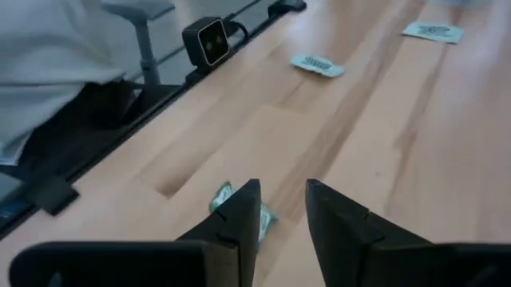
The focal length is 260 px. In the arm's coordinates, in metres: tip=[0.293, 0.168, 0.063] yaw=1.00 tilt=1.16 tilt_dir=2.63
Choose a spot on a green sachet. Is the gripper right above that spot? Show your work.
Green sachet: pixel (267, 214)
Spot straight below the gripper: (290, 255)
Gap right in the image ≈ -0.012 m
Gap up in the image ≈ 0.026 m
Image right, in the arm's axes = (cos(yaw), sin(yaw)) = (cos(1.00), sin(1.00)) = (0.540, 0.841)
Image up, in the arm's axes = (-sin(yaw), cos(yaw)) = (-0.841, 0.540)
Move = gap right × image right + gap up × image up = -0.012 × (0.540, 0.841) + 0.026 × (-0.841, 0.540) = (-0.028, 0.004) m
Goal = tip + move = (0.293, 0.168) + (-0.028, 0.004) = (0.265, 0.172) m
Length of the move = √((-0.028)² + 0.004²) = 0.028 m
Lined up (within 0.02 m)? 0.028 ≥ 0.02, so no
